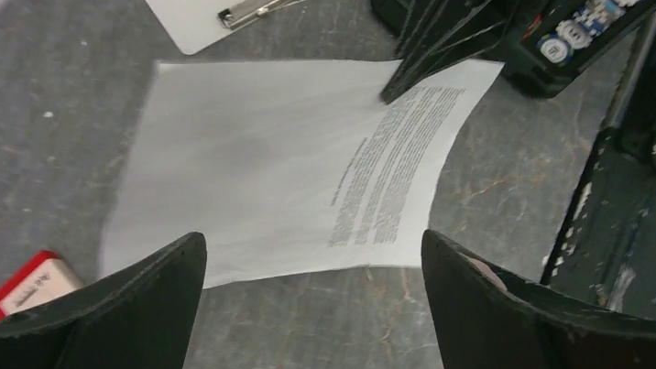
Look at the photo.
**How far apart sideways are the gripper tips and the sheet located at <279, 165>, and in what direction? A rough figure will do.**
Left by 3 cm.

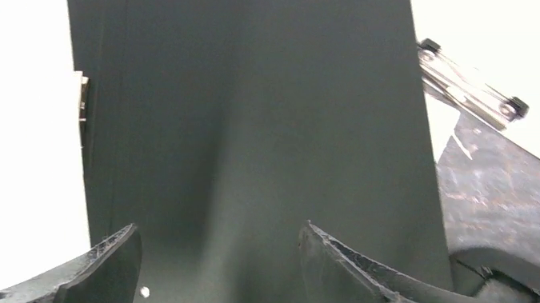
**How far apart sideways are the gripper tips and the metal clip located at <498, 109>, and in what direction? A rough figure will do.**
Right by 22 cm.

